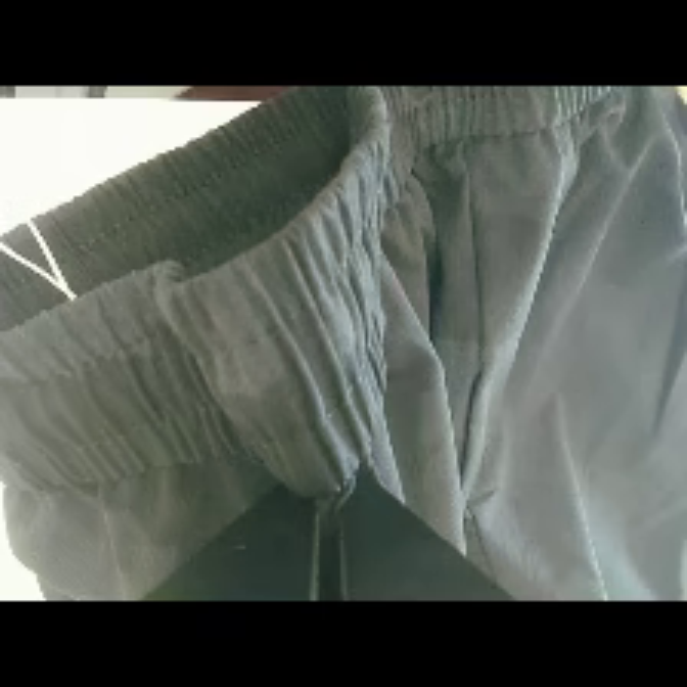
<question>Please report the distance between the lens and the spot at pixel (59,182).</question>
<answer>Around 23.4 cm</answer>
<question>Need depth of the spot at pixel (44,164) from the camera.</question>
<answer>Around 23.1 cm</answer>
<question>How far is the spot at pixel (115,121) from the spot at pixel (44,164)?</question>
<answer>Around 2.7 cm</answer>
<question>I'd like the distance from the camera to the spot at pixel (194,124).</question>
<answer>Around 25.0 cm</answer>
